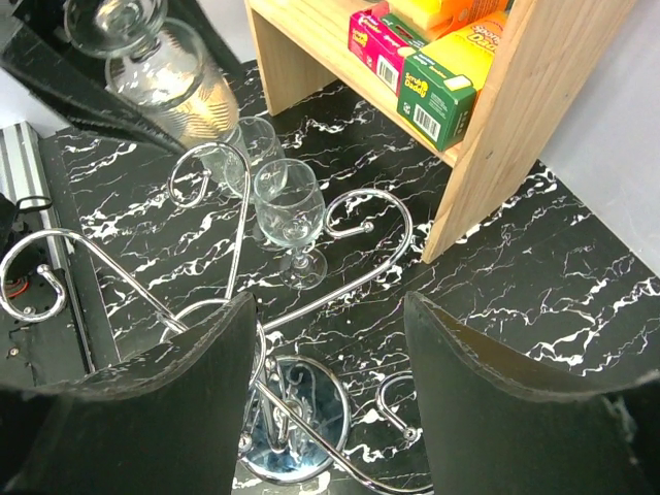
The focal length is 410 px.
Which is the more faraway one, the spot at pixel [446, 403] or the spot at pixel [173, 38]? spot at pixel [173, 38]
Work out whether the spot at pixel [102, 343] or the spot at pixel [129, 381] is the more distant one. spot at pixel [102, 343]
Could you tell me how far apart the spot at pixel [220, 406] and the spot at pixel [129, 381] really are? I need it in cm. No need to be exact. 4
